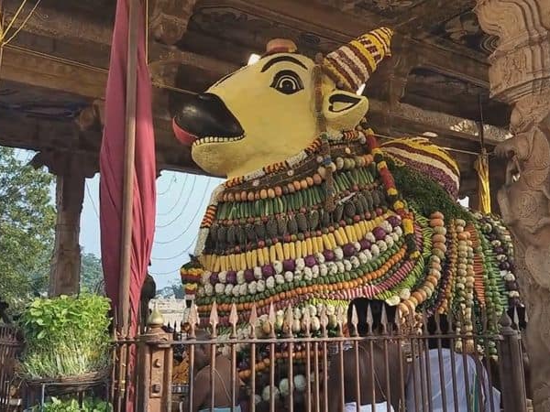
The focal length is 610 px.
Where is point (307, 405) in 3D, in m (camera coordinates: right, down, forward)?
(0.14, 0.84, 2.55)

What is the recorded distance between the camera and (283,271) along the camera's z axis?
10.5 ft

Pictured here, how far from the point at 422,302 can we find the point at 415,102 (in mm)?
5836

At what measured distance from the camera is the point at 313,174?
3.37 m

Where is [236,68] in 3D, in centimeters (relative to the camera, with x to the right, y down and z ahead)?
(-43, -152, 676)

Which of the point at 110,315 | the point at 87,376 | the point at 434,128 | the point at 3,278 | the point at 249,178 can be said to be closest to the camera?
the point at 87,376

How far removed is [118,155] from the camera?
110 inches

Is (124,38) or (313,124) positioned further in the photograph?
(313,124)

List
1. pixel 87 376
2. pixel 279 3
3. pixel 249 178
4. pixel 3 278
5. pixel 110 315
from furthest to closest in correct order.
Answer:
pixel 3 278, pixel 279 3, pixel 249 178, pixel 110 315, pixel 87 376

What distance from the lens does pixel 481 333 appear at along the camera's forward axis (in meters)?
2.79

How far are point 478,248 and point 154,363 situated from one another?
2152mm

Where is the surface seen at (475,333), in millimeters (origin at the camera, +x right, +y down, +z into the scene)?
(942, 602, 2836)

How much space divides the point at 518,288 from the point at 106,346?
2350mm

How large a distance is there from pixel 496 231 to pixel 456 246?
1.53ft

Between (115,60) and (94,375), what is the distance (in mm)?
1470

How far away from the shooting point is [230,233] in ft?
11.0

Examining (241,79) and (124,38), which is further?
(241,79)

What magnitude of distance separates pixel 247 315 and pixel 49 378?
46.6 inches

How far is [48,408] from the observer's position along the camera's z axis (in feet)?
7.08

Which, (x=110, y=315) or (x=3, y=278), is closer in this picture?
(x=110, y=315)

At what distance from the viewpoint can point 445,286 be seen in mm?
3341

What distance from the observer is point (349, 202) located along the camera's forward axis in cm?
333

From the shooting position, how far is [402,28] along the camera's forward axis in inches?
261
